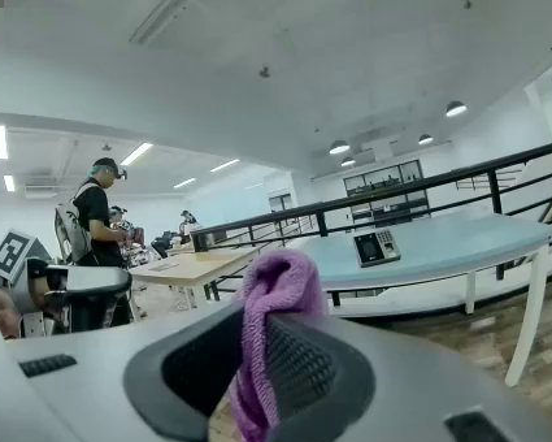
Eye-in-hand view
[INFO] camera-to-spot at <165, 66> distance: 6.3 feet
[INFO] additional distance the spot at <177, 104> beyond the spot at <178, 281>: 3.3 feet
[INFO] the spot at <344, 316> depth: 5.0 feet
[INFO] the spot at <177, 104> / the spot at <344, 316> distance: 10.1 feet
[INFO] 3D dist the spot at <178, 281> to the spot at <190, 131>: 6.9 feet
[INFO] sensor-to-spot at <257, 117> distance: 12.1 feet
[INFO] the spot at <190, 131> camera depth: 7.8 feet
